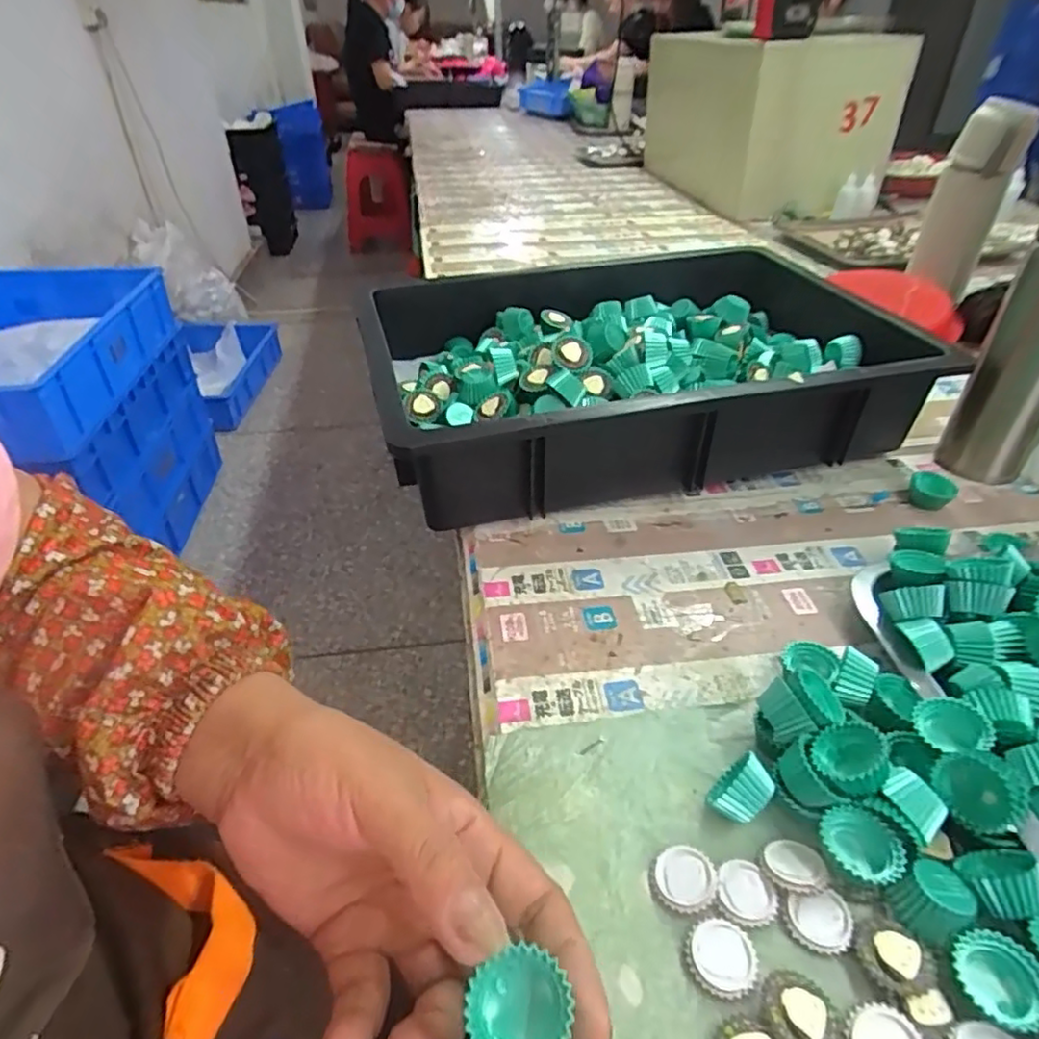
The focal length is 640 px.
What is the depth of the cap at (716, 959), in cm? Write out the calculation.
Opposite edges: (720, 917), (720, 999)
Real span ≈ 3.3 cm
Span in pixels = 999 - 917 = 82 px
Distance = focal length × real span / span in pixels = 640 × 3.3 / 82 = 25.8 cm
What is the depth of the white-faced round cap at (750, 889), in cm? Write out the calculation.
Opposite edges: (747, 860), (747, 929)
Real span ≈ 2.9 cm
Span in pixels = 929 - 860 = 69 px
Distance = focal length × real span / span in pixels = 640 × 2.9 / 69 = 26.9 cm
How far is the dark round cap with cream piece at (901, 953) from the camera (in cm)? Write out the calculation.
Opposite edges: (860, 927), (935, 985)
Real span ≈ 3.8 cm
Span in pixels = √((935 - 860)² + (985 - 927)²) = 95 px
Distance = focal length × real span / span in pixels = 640 × 3.8 / 95 = 25.6 cm
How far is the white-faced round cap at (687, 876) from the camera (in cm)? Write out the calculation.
Opposite edges: (683, 844), (683, 915)
Real span ≈ 3.1 cm
Span in pixels = 915 - 844 = 71 px
Distance = focal length × real span / span in pixels = 640 × 3.1 / 71 = 27.9 cm
